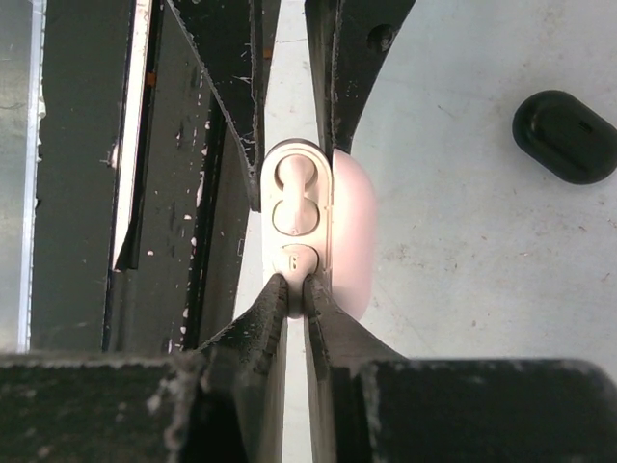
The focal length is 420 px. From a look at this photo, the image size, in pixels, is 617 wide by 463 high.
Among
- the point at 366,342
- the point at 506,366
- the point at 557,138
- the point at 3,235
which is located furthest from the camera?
the point at 3,235

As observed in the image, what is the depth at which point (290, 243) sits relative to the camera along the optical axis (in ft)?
0.472

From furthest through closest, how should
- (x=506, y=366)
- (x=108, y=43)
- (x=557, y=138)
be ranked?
(x=108, y=43) > (x=557, y=138) > (x=506, y=366)

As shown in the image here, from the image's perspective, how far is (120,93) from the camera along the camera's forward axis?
0.892ft

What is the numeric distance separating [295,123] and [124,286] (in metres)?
0.169

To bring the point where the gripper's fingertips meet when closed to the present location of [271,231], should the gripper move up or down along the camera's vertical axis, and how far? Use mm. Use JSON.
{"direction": "up", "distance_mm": 18}

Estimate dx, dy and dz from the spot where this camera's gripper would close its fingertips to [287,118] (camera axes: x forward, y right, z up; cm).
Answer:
(12.4, -0.9, 9.3)

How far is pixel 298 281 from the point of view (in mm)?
143

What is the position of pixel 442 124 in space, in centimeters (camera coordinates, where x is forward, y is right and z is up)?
(26.8, 8.5, 6.8)

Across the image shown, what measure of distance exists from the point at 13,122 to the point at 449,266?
12.47 inches

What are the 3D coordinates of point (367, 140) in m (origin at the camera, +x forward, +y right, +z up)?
(0.273, 0.039, 0.060)

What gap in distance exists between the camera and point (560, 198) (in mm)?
272

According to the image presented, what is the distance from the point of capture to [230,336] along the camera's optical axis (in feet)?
0.292

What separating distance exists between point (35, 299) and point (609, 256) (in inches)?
15.91

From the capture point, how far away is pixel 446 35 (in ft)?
0.850

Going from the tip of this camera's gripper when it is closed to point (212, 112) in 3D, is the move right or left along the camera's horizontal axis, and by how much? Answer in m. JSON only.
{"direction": "left", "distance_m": 0.059}

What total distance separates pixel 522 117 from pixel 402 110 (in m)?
0.070

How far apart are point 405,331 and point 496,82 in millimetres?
174

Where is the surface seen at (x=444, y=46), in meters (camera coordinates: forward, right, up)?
(0.260, 0.085, 0.115)

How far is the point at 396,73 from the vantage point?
0.265m

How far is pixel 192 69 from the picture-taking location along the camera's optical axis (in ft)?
0.885

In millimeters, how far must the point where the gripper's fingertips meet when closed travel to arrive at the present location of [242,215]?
150

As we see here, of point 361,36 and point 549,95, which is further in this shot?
point 549,95

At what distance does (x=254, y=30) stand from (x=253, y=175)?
0.175 ft

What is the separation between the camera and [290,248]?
0.470 ft

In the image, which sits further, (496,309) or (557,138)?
(496,309)

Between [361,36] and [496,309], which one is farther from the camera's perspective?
[496,309]
